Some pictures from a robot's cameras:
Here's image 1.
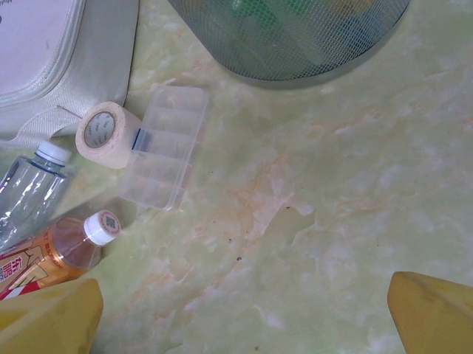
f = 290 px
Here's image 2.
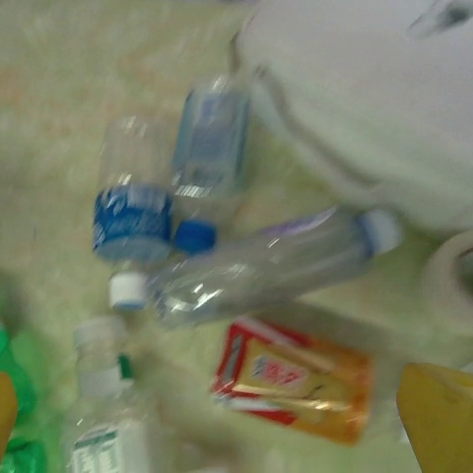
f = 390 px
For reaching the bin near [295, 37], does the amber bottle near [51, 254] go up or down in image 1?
up
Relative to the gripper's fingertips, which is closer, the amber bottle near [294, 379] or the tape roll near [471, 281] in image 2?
the amber bottle
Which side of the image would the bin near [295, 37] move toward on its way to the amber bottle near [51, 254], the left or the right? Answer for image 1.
left
